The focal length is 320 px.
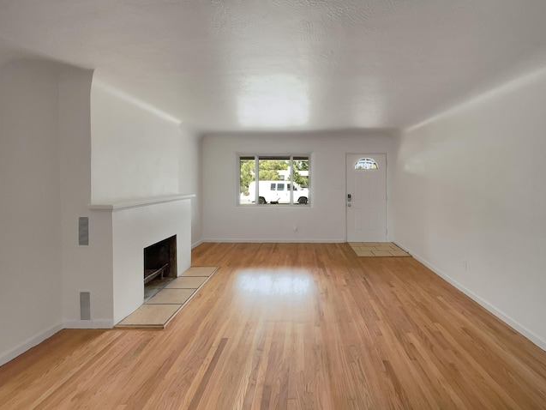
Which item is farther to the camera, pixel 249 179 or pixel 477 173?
pixel 249 179

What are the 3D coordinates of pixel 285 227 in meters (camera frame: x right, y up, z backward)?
(0.28, -0.52, -7.43)

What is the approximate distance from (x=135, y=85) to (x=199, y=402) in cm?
291

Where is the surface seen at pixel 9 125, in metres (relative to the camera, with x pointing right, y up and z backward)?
(-2.05, 0.62, -2.52)

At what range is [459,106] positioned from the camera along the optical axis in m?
4.13

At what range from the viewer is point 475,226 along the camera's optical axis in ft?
12.4

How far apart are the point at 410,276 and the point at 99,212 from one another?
4.10 m

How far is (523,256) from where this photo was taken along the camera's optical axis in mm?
2974

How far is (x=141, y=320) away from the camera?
320 centimetres

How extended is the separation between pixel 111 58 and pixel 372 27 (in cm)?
200

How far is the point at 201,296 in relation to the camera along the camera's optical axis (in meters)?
3.93

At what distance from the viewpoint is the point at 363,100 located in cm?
400

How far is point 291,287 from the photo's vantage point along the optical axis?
14.0 ft

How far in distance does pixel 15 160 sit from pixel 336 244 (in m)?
5.83

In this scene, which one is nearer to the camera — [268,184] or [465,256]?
[465,256]

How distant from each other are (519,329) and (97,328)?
154 inches

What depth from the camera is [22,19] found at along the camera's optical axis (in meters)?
1.93

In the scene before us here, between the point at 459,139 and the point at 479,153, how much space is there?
0.56m

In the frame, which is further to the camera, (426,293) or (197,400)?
(426,293)

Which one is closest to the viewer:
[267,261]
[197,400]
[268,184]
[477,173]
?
[197,400]

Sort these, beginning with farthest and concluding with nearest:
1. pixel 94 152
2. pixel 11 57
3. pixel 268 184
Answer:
1. pixel 268 184
2. pixel 94 152
3. pixel 11 57

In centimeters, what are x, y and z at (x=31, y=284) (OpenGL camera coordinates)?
(-202, -66, -270)

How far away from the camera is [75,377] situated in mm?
2274
